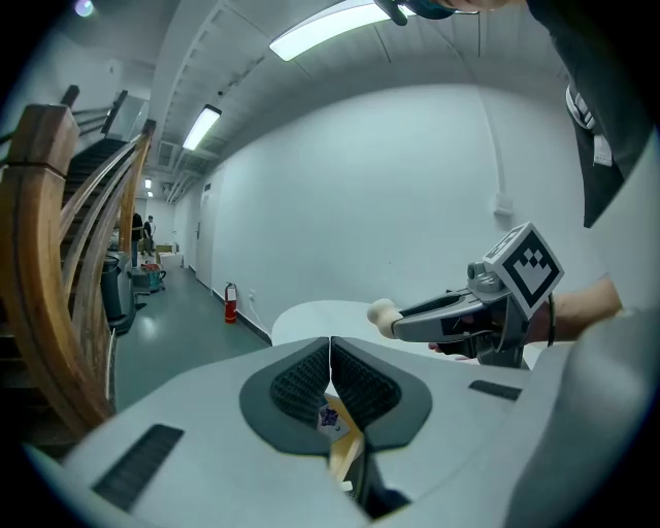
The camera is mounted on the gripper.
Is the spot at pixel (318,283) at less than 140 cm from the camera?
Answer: yes
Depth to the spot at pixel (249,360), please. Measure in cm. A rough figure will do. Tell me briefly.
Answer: Depth: 6 cm.
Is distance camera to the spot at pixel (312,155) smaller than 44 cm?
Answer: no
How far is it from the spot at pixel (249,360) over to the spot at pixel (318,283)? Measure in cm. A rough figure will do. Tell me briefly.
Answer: ~100 cm
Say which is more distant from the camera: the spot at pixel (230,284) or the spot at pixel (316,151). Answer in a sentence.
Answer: The spot at pixel (230,284) is further away.
